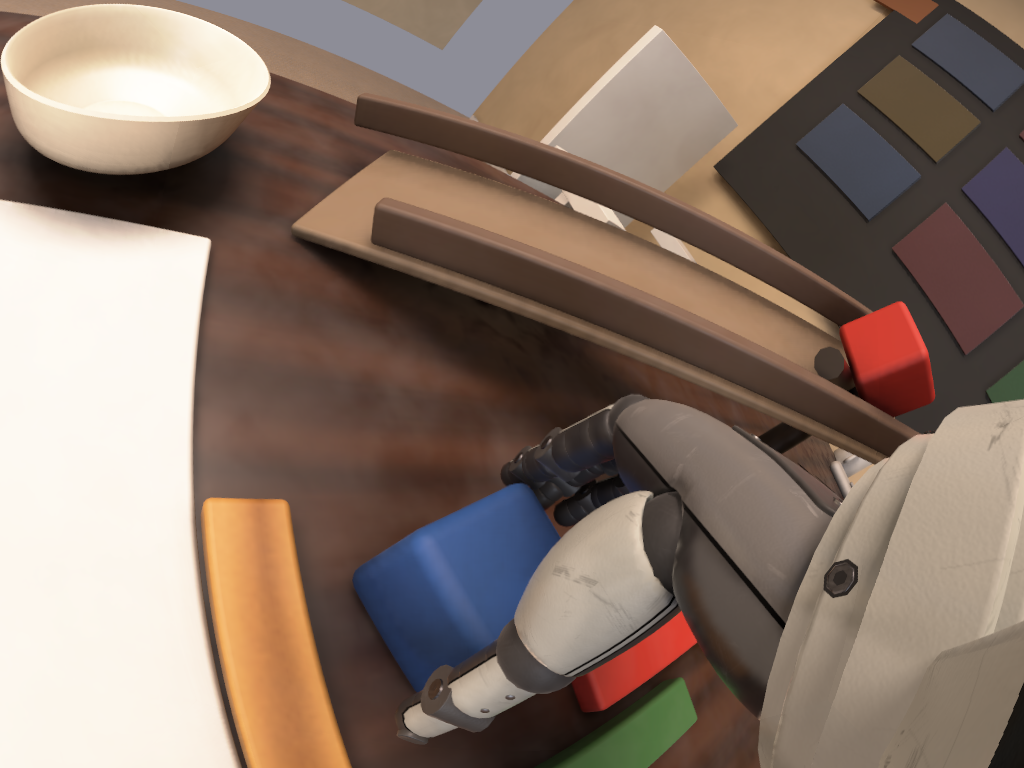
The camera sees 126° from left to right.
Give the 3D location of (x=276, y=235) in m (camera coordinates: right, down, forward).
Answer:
(-0.125, -0.079, 0.217)

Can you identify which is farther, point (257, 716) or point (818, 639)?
point (257, 716)

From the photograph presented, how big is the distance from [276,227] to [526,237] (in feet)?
0.473

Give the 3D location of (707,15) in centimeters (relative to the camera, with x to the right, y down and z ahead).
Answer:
(94.3, -177.7, 162.0)

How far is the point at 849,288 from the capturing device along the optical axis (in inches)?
46.25

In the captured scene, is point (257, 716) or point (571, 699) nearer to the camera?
point (257, 716)

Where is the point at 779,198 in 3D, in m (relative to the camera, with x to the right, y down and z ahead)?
(0.935, -0.648, 1.359)

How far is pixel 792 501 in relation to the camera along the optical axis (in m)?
0.058

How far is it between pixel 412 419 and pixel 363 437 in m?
0.029

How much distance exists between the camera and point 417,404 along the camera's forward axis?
0.724 feet

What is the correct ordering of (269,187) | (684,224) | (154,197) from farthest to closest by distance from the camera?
(684,224) → (269,187) → (154,197)

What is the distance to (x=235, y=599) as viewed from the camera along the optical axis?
108mm

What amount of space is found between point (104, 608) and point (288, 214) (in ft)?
0.710

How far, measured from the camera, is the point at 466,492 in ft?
0.689

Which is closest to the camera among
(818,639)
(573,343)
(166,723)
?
(818,639)

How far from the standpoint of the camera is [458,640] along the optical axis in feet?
0.375

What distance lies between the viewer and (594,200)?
0.971ft

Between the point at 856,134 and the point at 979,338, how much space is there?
0.785 metres

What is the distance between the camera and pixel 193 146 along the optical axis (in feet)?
0.523

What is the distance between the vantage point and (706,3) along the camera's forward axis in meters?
1.619

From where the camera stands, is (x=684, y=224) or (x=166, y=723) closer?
(x=166, y=723)

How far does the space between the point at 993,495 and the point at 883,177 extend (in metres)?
1.694

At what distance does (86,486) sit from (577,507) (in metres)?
0.175
